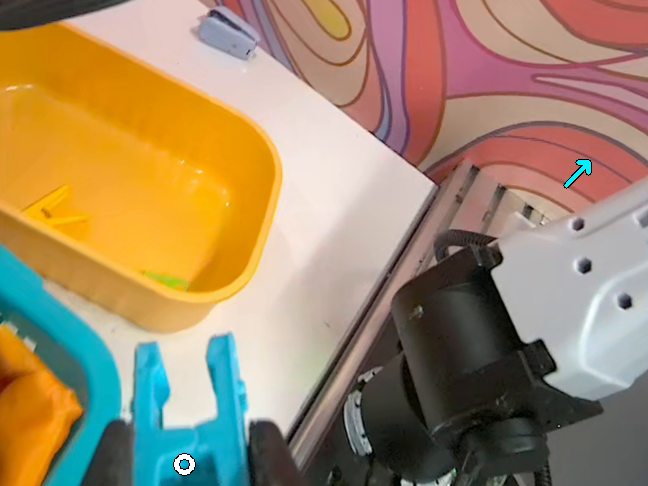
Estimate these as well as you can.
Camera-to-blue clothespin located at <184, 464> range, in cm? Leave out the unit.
8.6
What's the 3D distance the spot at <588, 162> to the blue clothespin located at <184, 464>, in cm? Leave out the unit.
56.9
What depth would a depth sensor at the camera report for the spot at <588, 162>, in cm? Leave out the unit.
58.7
